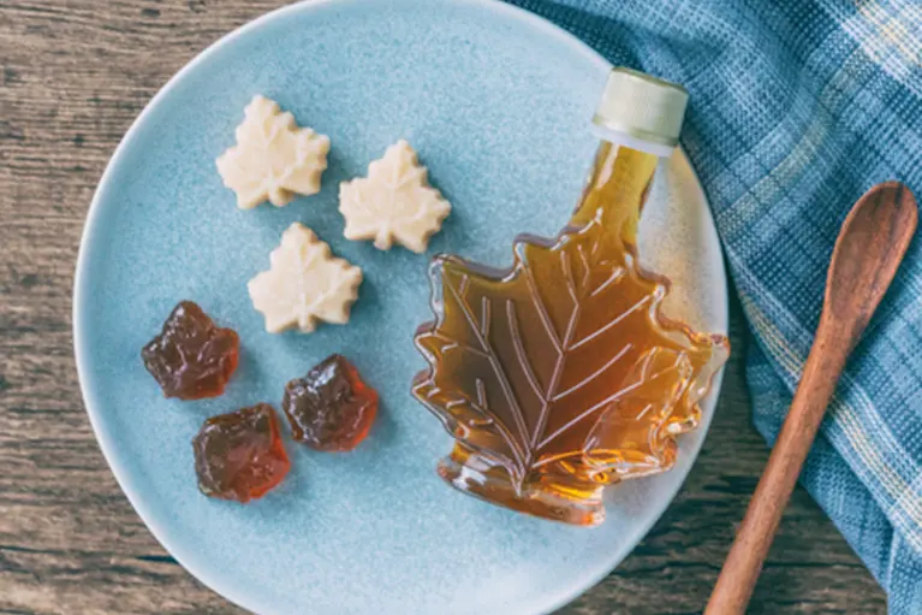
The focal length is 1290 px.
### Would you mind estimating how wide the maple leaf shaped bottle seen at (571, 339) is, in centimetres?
It measures about 9.7 centimetres.

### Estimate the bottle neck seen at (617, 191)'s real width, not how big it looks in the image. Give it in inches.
0.8 inches or so.

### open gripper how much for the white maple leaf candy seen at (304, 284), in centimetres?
I'd say 3.8 centimetres.

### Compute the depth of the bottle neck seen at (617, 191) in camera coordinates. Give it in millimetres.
Its depth is about 429 millimetres.

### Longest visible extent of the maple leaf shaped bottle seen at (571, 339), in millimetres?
close to 152 millimetres

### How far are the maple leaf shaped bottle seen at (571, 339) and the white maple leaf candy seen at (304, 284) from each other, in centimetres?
approx 9.5 centimetres

